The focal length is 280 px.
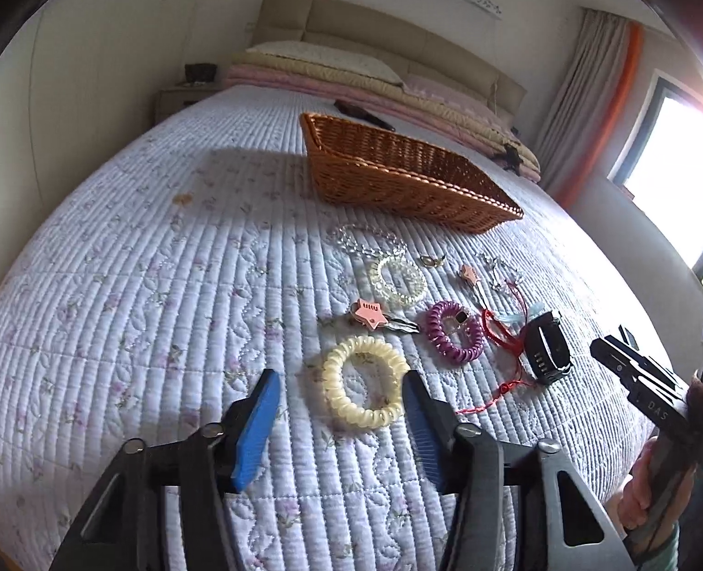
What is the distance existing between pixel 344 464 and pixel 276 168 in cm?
31.6

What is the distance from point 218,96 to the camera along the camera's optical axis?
2.025 feet

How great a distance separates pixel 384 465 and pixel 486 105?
2.225 metres

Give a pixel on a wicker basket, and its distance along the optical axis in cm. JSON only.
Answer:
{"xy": [395, 189], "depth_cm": 26.9}

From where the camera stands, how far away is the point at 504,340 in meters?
0.228

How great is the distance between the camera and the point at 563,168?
1.620 metres

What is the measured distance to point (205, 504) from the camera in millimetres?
42

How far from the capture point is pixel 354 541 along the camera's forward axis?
92 mm

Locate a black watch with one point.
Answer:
[547, 348]

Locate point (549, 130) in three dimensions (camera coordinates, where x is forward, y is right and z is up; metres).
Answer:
(1.689, 1.670, 1.332)

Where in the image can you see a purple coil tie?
(434,330)

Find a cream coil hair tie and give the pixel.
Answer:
(332, 383)

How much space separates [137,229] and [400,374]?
9.04 inches

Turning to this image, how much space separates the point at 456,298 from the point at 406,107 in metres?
1.179

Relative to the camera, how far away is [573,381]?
22.0cm

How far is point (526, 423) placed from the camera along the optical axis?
0.167m

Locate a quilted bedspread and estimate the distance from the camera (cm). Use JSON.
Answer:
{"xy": [166, 309], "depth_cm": 14.6}

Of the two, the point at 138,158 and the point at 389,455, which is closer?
the point at 389,455

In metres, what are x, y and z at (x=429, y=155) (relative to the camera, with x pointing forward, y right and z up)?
(0.416, 0.127, 0.213)

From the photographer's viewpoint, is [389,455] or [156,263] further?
[156,263]

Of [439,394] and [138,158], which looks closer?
[439,394]

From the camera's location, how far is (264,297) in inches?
7.03

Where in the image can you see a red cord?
(500, 337)
